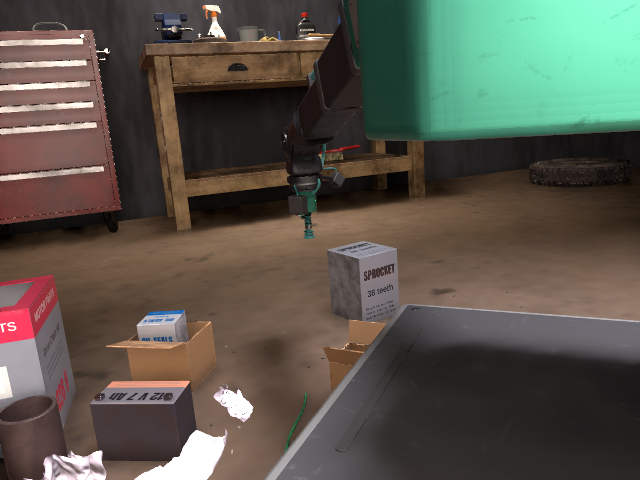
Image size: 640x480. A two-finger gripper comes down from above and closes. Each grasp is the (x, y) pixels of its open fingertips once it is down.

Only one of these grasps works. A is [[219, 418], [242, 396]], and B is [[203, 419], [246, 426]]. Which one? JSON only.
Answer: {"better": "A", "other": "misses"}

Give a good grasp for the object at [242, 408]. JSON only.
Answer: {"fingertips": [[215, 417], [252, 402]]}

